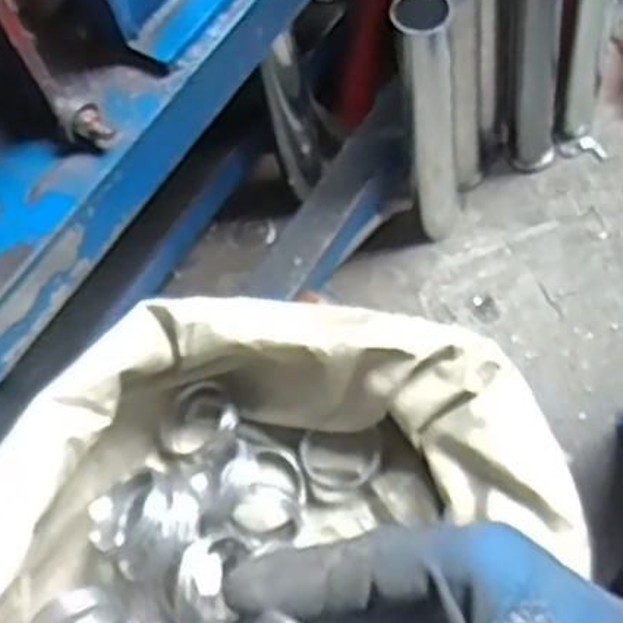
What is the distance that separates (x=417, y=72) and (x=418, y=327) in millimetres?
324

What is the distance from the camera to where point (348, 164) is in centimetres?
100.4

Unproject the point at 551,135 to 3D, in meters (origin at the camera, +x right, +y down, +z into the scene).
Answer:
(0.281, -0.204, 1.106)

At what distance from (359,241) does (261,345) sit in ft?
1.571

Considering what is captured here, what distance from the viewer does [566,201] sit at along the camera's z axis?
3.627 ft

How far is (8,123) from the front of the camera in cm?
61.8

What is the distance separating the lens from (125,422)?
732 mm

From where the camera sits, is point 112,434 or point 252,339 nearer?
point 252,339

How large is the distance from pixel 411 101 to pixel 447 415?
38.2 cm

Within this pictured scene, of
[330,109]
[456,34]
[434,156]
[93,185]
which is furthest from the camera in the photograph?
[330,109]

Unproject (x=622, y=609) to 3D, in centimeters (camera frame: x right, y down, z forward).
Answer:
(10.8, 10.2, 34.6)

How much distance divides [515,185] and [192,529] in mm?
635

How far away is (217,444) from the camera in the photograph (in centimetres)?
69.1

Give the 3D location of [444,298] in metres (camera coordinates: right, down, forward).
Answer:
(0.148, -0.015, 1.079)

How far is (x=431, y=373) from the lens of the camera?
2.097 ft

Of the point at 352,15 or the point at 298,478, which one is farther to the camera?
the point at 352,15

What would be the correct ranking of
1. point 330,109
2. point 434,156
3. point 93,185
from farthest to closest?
point 330,109
point 434,156
point 93,185

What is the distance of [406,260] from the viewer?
1.105 metres

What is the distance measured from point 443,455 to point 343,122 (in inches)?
21.99

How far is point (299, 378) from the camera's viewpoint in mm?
658

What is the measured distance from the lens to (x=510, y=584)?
331 mm

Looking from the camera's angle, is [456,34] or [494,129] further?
[494,129]

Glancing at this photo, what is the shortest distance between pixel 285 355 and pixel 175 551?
0.139m
